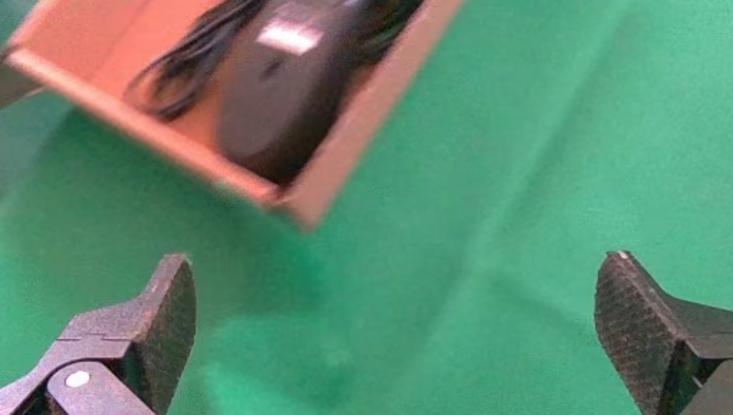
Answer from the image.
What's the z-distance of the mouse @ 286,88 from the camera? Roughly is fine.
Roughly 29 cm from the viewpoint.
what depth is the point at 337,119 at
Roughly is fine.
30 cm from the camera.
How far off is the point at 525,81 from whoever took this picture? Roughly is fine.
Roughly 32 cm from the viewpoint.
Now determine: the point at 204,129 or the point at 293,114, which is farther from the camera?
The point at 204,129 is the farther one.
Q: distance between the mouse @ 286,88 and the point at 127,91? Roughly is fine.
It comes to 12 cm.
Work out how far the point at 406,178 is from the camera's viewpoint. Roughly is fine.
I'd estimate 31 cm.
